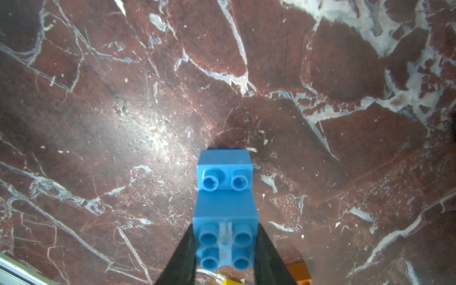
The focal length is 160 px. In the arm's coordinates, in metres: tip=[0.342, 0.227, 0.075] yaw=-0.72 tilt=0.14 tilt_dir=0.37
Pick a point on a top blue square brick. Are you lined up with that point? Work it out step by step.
Top blue square brick: pixel (226, 209)
Going straight down, the gripper lands at: (225, 231)
Error right in the image ≈ -0.001 m
Error up in the image ≈ 0.022 m
Image right, in the arm's axes = (cos(yaw), sin(yaw)) = (cos(-0.72), sin(-0.72)) = (0.752, -0.659)
Image up, in the arm's axes = (-sin(yaw), cos(yaw)) = (0.659, 0.752)
Move = error right · image right + error up · image up = -0.001 · (0.752, -0.659) + 0.022 · (0.659, 0.752) = (0.014, 0.017) m
New position = tip + move = (0.342, 0.227) + (0.014, 0.017) = (0.356, 0.244) m
Distance to move = √(0.014² + 0.017²) = 0.022 m
Lined up (within 0.02 m)? 0.022 ≥ 0.02, so no
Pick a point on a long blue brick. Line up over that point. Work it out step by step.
Long blue brick: pixel (225, 170)
Going straight down, the gripper lands at: (225, 231)
Error right in the image ≈ 0.000 m
Error up in the image ≈ 0.035 m
Image right, in the arm's axes = (cos(yaw), sin(yaw)) = (cos(-0.72), sin(-0.72)) = (0.752, -0.659)
Image up, in the arm's axes = (-sin(yaw), cos(yaw)) = (0.659, 0.752)
Move = error right · image right + error up · image up = 0.000 · (0.752, -0.659) + 0.035 · (0.659, 0.752) = (0.023, 0.026) m
New position = tip + move = (0.342, 0.227) + (0.023, 0.026) = (0.365, 0.253) m
Distance to move = √(0.023² + 0.026²) = 0.035 m
Lined up already (within 0.02 m)? 0.035 ≥ 0.02, so no
